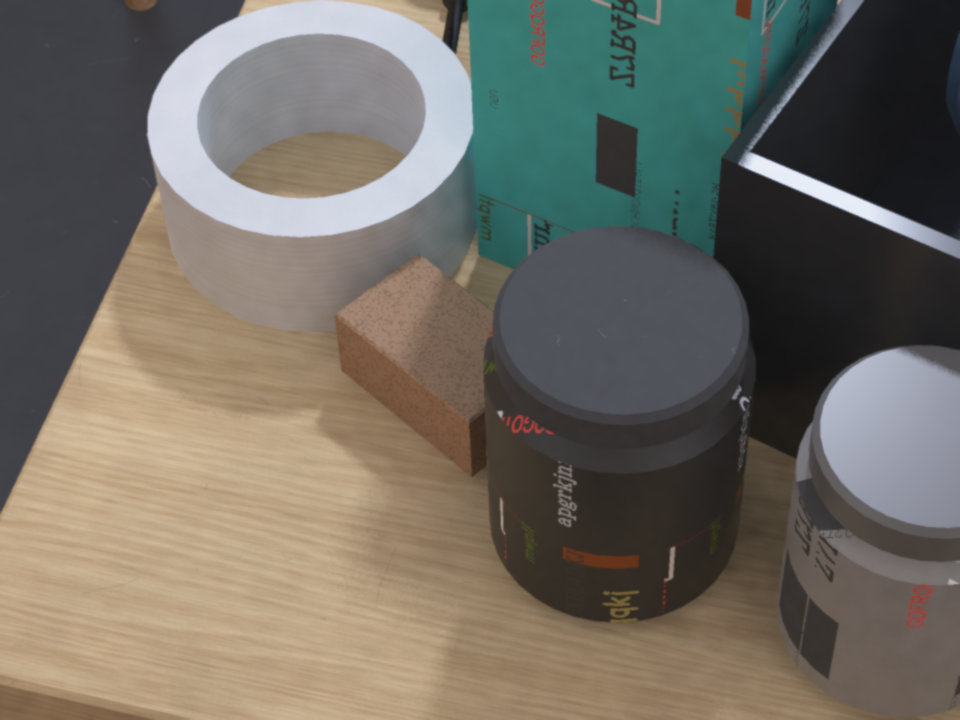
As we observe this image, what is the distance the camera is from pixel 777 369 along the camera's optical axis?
2.269 feet

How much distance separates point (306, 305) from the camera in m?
0.745

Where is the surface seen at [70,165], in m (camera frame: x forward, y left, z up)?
(1.870, 0.337, 0.160)

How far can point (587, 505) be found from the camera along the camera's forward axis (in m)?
0.630

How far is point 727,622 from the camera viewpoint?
0.682 m

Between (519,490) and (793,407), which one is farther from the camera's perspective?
(793,407)

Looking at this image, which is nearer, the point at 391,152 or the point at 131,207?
the point at 391,152

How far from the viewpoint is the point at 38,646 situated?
0.684 metres

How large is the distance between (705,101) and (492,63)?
0.074 m

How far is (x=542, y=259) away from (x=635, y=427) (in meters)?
0.061

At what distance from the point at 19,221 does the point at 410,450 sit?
1170mm

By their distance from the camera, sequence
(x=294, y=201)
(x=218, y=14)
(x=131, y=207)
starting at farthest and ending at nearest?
1. (x=218, y=14)
2. (x=131, y=207)
3. (x=294, y=201)

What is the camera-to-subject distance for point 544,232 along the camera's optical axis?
746 millimetres

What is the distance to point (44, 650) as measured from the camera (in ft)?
2.240

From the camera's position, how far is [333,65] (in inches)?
30.98

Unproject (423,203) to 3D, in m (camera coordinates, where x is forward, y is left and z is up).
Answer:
(0.729, 0.018, 0.050)

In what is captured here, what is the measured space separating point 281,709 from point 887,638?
7.01 inches
